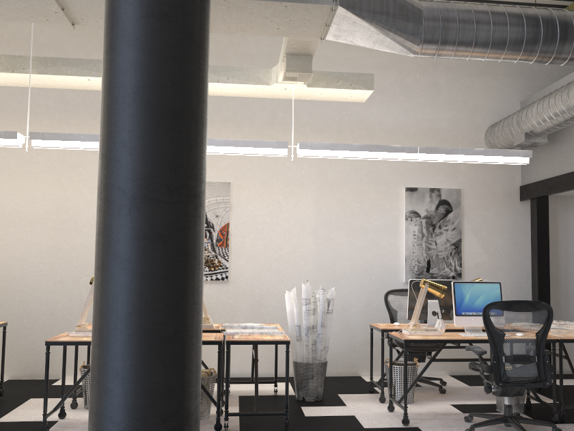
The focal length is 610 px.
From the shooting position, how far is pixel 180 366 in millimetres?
2843

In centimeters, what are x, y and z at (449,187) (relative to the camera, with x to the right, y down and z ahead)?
(206, -35, 764)

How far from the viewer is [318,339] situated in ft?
19.6

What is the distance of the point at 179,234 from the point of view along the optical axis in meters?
2.88

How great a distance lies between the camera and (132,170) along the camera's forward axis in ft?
9.31

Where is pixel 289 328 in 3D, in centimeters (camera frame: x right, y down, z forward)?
(2, 113, 607)

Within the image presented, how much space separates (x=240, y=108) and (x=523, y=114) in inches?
131

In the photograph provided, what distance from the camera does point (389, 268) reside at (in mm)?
7485

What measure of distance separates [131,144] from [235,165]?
4589 mm

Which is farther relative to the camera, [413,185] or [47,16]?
[413,185]

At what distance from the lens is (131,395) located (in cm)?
275

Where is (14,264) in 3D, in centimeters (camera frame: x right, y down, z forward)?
(-314, 56, 712)

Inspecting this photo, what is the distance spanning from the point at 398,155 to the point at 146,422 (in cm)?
396

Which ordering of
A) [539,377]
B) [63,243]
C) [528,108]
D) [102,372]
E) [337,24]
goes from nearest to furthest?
[102,372]
[337,24]
[539,377]
[528,108]
[63,243]

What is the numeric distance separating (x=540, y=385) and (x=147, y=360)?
10.8 ft

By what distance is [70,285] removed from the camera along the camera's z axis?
23.5ft

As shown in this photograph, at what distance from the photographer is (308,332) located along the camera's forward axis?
5.92 metres

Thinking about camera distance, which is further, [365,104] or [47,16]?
[365,104]

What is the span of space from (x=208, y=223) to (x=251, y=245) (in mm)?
587

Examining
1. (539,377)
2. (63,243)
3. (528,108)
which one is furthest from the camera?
(63,243)

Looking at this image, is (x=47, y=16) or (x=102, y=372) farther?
(x=47, y=16)

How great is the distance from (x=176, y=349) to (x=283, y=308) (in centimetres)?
456

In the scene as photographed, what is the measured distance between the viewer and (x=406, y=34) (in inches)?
160
